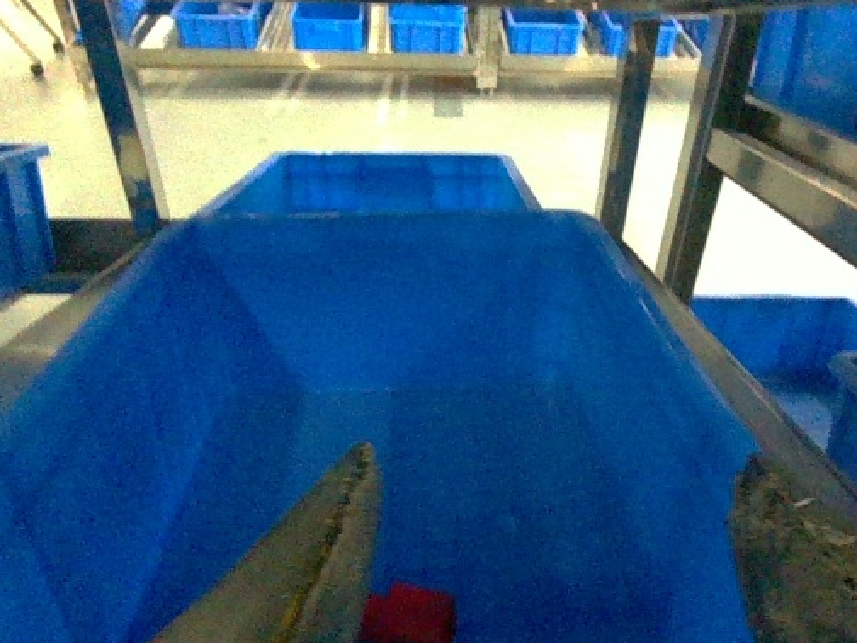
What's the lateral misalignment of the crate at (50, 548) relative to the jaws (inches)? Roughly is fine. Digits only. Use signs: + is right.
-8
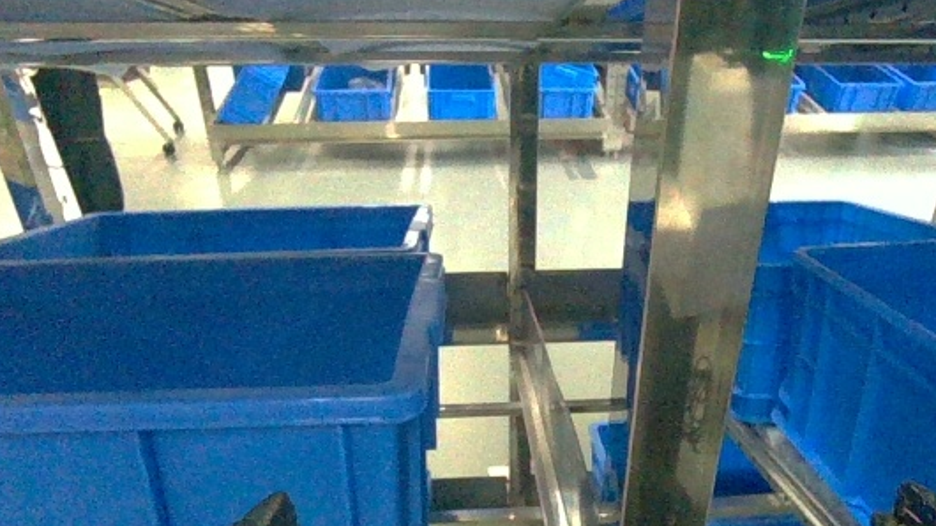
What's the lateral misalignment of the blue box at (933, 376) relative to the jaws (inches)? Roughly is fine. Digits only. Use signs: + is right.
+10
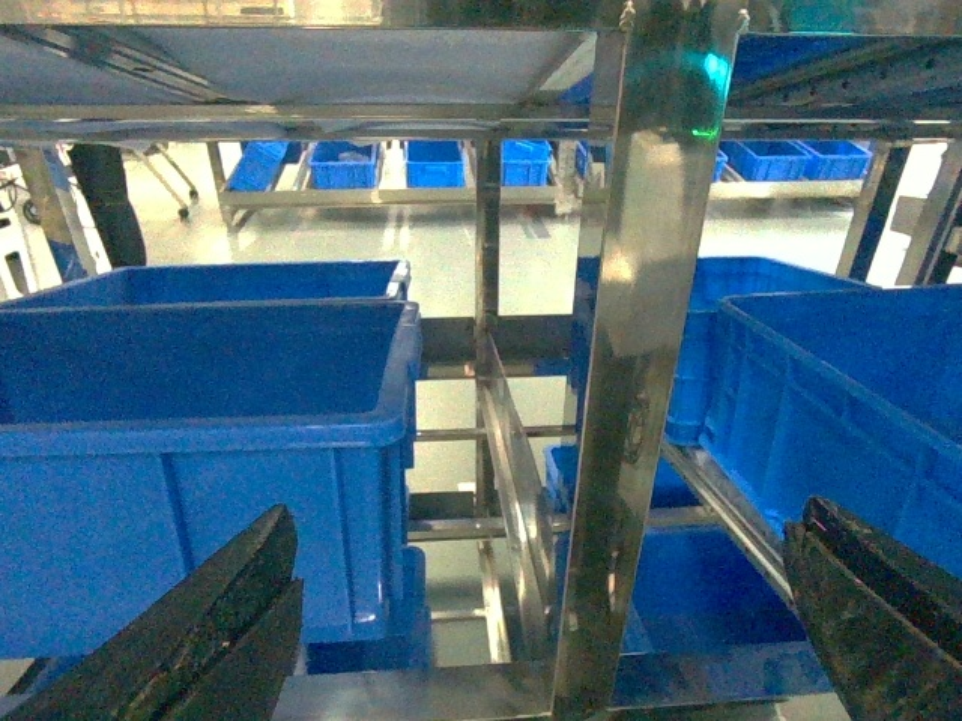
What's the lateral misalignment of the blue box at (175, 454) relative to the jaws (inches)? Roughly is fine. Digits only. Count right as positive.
-8
